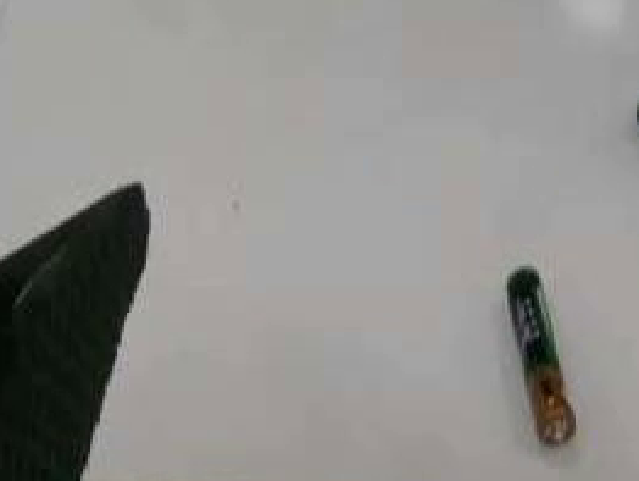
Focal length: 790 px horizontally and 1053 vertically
Let me know how far beyond the spot at (x=591, y=448) the spot at (x=371, y=118) sits along the viewing direction. Use cm. No need to be exact. 9 cm
Let me know how far beyond the spot at (x=137, y=399) the spot at (x=393, y=164) sits along the viewing direction. Use cm. No need to be exact. 6 cm
Let me know how far beyond the spot at (x=576, y=235) the spot at (x=303, y=45) sits along the viewing direction. Use cm. No need to be exact. 8 cm
How far does the spot at (x=308, y=45) lie from the point of view of this shot in cm? No need to be exact. 31 cm
Measure how far the spot at (x=137, y=399) and the spot at (x=576, y=235) are from each other. Use cm. No need to be exact. 13 cm
